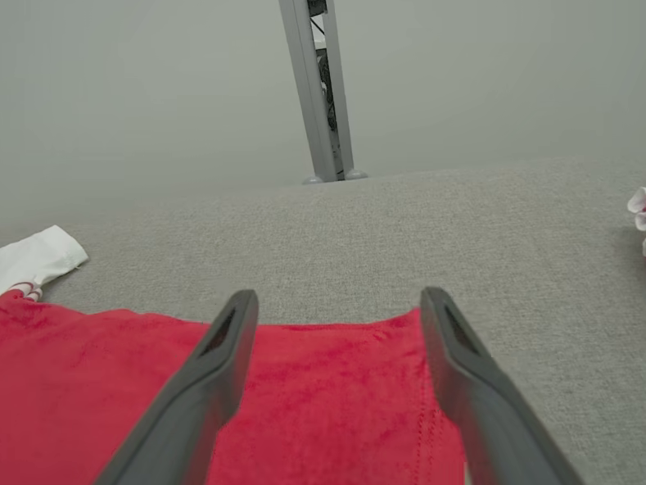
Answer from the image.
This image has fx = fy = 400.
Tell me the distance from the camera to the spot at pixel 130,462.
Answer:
5.9 centimetres.
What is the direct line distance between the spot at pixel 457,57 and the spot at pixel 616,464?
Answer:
55.8 centimetres.
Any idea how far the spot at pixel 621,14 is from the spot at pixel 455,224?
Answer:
47.7 centimetres.
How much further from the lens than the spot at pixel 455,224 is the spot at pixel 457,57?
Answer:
29.0 centimetres.
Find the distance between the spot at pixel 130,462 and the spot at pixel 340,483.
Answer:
10.8 centimetres.
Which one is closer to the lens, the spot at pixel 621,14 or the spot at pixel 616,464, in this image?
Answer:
The spot at pixel 616,464.
